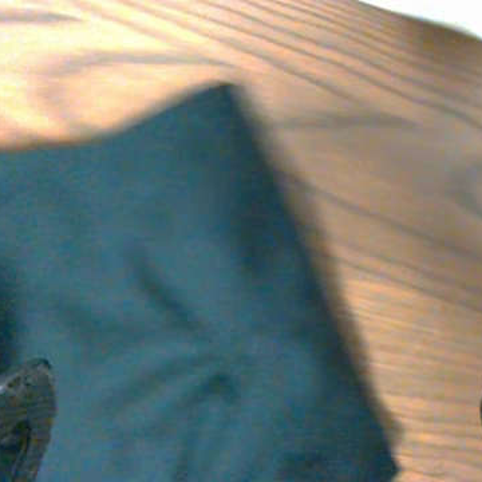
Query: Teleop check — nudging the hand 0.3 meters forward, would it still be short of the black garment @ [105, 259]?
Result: Nope
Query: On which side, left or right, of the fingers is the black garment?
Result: Left, that's it.
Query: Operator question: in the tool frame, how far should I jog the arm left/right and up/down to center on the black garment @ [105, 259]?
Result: You'd move 0.090 meters left and 0.036 meters down.
